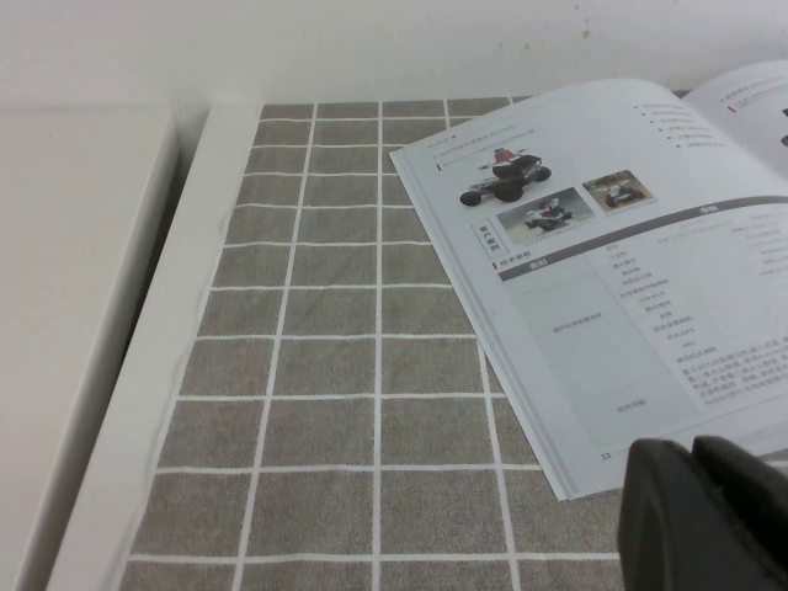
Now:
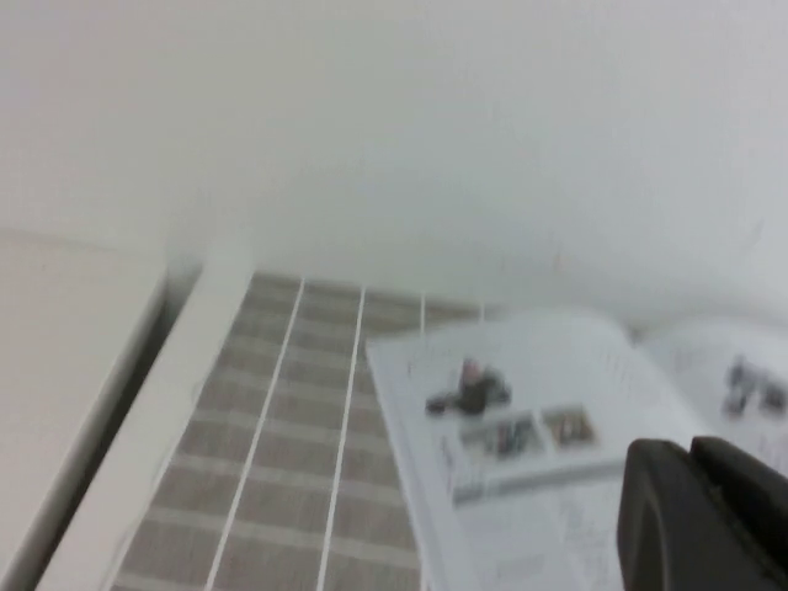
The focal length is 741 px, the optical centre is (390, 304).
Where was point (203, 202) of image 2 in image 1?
[192, 35]
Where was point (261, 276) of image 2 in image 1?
[271, 109]
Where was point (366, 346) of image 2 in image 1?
[390, 154]
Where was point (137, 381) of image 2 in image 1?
[166, 229]
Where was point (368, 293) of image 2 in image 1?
[386, 107]
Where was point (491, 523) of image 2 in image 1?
[543, 291]
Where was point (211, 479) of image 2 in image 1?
[253, 299]
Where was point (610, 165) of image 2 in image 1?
out of view
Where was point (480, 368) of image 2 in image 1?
[514, 152]
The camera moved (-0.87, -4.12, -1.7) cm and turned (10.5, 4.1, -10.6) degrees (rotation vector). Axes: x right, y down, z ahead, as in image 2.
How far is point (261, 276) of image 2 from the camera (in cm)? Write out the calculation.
Match in image 1: (271, 109)
Lens distortion: small
With the camera's turn undone = (271, 109) rotated by (-10.5, -4.1, 10.6) degrees = (246, 224)
Disparity in y = 224 − 276 = -52 px
Pixels from centre = 224 − 304 = -80 px
Depth = (focal length × move down − pixels from centre × move ahead) / disparity = (741 × (-4.12) − (-80) × (-1.7)) / (-52) = (-3052.92 − 136) / (-52) = -3188.92 / (-52) = 61.3 cm
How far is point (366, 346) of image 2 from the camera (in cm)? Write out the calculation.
Match in image 1: (390, 154)
Lens distortion: small
With the camera's turn undone = (390, 154) rotated by (-10.5, -4.1, 10.6) degrees = (352, 289)
Disparity in y = 289 − 346 = -57 px
Pixels from centre = 289 − 304 = -15 px
Depth = (focal length × move down − pixels from centre × move ahead) / disparity = (741 × (-4.12) − (-15) × (-1.7)) / (-57) = (-3052.92 − 25.5) / (-57) = -3078.42 / (-57) = 54.0 cm
